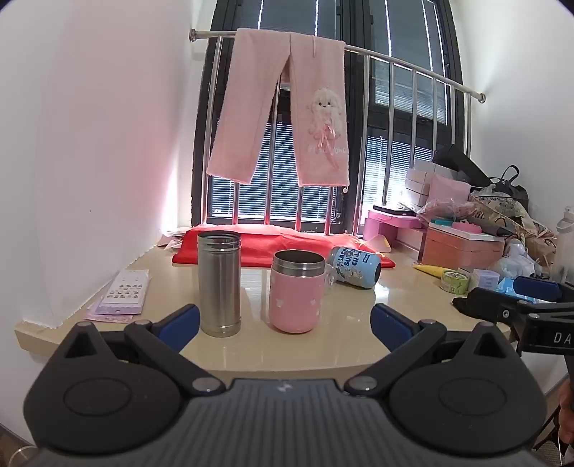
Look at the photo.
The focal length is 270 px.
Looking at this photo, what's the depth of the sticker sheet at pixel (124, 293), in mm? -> It's about 449 millimetres away.
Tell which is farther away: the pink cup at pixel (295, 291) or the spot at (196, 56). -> The spot at (196, 56), I'd say.
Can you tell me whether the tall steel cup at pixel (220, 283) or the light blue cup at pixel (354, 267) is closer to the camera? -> The tall steel cup sits closer.
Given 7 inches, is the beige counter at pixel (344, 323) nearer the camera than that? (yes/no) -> no
